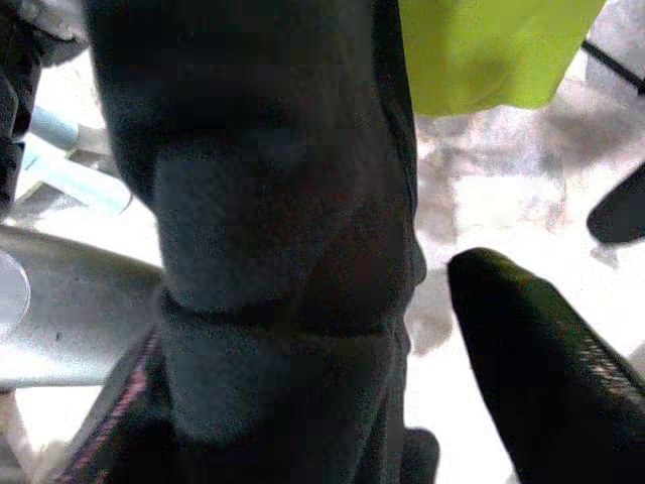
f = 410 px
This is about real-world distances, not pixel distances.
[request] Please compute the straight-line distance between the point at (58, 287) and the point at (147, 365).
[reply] 192 mm
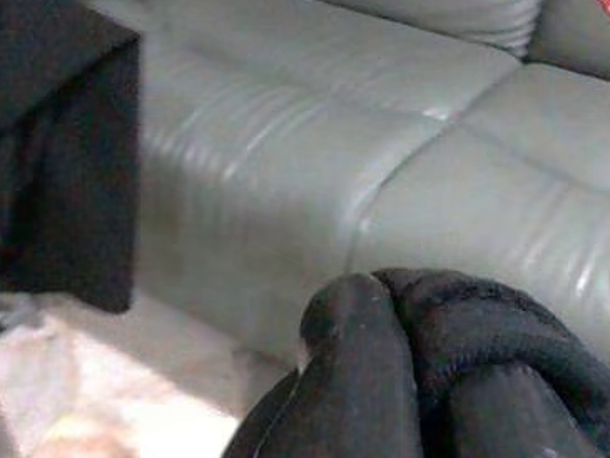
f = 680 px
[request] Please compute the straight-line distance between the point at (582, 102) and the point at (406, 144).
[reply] 270 mm
